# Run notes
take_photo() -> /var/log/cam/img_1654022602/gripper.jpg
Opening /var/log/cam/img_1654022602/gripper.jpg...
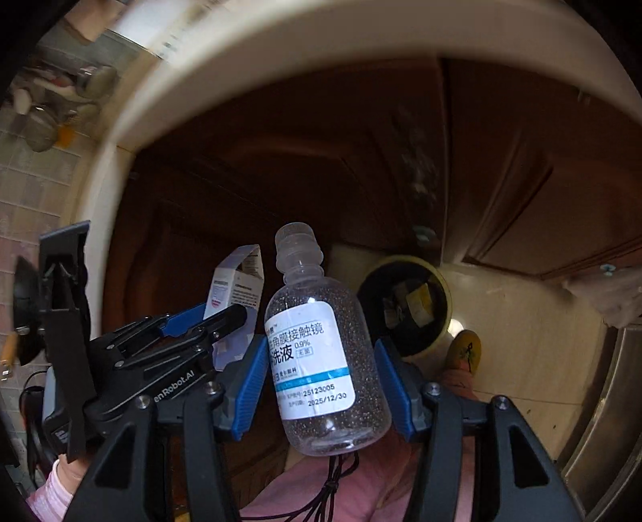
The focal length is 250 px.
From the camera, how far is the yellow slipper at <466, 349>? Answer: approximately 56cm
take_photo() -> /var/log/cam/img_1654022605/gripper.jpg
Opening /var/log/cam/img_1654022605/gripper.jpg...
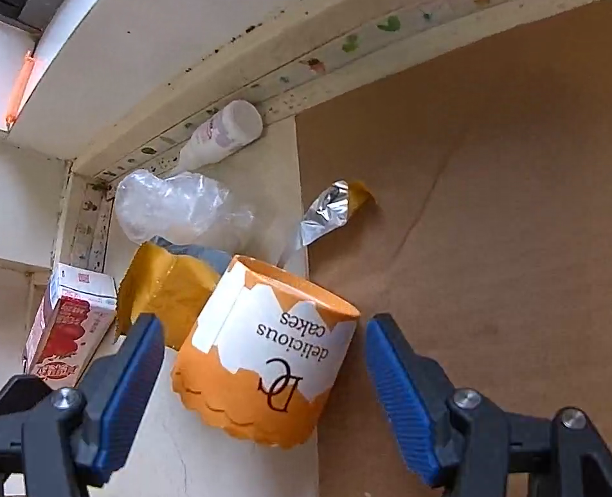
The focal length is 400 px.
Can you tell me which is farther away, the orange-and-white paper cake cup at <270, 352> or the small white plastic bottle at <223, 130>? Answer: the small white plastic bottle
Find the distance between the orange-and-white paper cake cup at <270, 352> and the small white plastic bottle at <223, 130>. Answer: approximately 12cm
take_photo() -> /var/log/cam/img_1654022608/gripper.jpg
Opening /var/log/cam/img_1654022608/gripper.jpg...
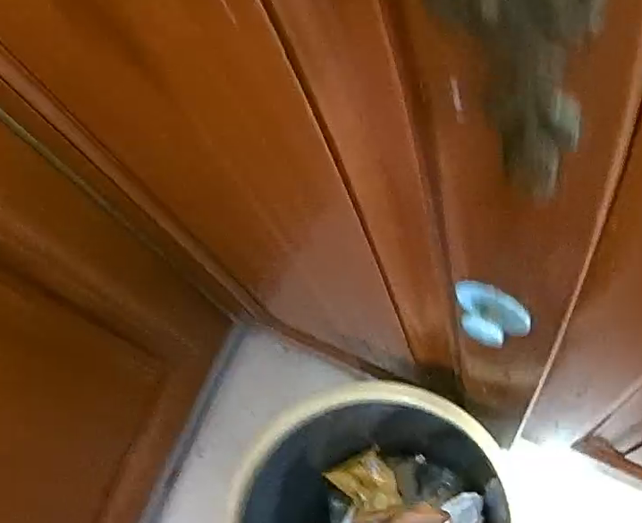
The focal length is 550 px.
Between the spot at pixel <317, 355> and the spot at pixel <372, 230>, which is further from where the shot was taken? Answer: the spot at pixel <317, 355>
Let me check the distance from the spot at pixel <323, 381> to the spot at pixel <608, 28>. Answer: approximately 60cm
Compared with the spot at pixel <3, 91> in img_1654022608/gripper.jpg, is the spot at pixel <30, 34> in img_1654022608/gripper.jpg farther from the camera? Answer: nope
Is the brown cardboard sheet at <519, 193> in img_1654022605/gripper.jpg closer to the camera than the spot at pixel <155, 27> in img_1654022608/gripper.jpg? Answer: yep
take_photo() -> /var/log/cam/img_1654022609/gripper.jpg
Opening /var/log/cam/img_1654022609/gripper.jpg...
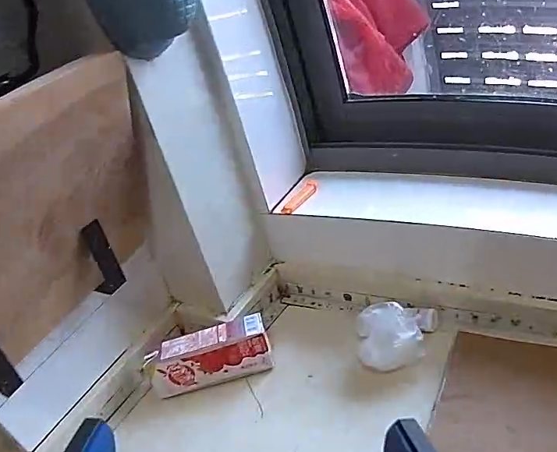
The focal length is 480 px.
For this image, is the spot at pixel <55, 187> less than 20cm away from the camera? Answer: nope
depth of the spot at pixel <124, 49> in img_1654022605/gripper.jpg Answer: approximately 17cm
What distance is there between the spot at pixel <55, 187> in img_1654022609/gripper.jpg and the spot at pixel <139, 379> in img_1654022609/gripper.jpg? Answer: approximately 27cm
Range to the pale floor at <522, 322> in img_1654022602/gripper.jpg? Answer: approximately 54cm
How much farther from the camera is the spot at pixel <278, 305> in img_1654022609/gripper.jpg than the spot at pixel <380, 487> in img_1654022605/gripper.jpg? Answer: 45cm
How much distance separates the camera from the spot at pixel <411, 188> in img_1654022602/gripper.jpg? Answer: approximately 23cm
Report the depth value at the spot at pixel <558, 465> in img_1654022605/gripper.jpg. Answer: approximately 6cm
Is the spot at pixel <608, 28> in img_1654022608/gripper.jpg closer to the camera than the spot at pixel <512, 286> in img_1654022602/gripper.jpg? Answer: yep
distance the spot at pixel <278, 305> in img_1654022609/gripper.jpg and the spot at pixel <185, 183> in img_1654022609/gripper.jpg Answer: approximately 20cm
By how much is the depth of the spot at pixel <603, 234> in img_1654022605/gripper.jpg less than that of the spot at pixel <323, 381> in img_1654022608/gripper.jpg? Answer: 55cm
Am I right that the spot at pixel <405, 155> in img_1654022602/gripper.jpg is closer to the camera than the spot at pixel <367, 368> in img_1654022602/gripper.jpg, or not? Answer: nope
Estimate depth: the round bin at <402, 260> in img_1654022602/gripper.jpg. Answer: approximately 53cm
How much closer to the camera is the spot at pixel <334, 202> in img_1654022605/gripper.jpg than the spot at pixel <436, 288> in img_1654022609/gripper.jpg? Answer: 31cm
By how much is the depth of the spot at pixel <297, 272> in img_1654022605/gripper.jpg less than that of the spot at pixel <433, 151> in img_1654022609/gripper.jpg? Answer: 37cm
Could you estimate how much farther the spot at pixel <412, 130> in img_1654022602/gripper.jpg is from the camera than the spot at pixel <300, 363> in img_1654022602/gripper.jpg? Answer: approximately 4cm
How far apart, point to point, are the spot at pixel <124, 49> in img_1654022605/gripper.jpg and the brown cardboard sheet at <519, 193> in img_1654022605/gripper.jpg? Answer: approximately 20cm
